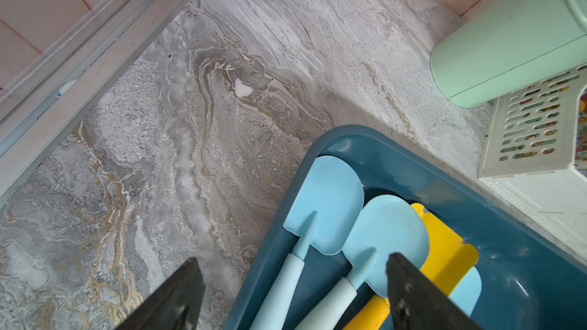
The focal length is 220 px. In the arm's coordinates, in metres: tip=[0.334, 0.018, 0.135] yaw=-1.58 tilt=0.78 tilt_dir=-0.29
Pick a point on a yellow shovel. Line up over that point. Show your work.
Yellow shovel: pixel (454, 256)
Where the gripper would land: (261, 231)
Offset right in the image: about 0.191 m
Offset up in the image: about -0.026 m
Image right, in the arm's axes = (cos(yaw), sin(yaw)) = (cos(-1.58), sin(-1.58)) = (-0.009, -1.000)
Image up, in the arm's axes = (-sin(yaw), cos(yaw)) = (1.000, -0.009)
Move = offset right * image right + offset up * image up = 0.191 * (-0.009, -1.000) + (-0.026) * (1.000, -0.009) = (-0.028, -0.191) m
Goal = tip + move = (0.334, 0.018) + (-0.028, -0.191) = (0.306, -0.173) m
Distance to move = sqrt((-0.028)^2 + (-0.191)^2) = 0.193 m
Already lined up (within 0.02 m)? 0.193 >= 0.02, so no
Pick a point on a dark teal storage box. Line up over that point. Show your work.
Dark teal storage box: pixel (542, 291)
Where the gripper would land: (261, 231)
Offset right in the image: about 0.303 m
Offset up in the image: about -0.064 m
Image right, in the arm's axes = (cos(yaw), sin(yaw)) = (cos(-1.58), sin(-1.58)) = (-0.009, -1.000)
Image up, in the arm's axes = (-sin(yaw), cos(yaw)) = (1.000, -0.009)
Move = offset right * image right + offset up * image up = 0.303 * (-0.009, -1.000) + (-0.064) * (1.000, -0.009) = (-0.067, -0.302) m
Goal = tip + move = (0.334, 0.018) + (-0.067, -0.302) = (0.267, -0.284) m
Distance to move = sqrt((-0.067)^2 + (-0.302)^2) = 0.309 m
Already lined up (within 0.02 m)? 0.309 >= 0.02, so no
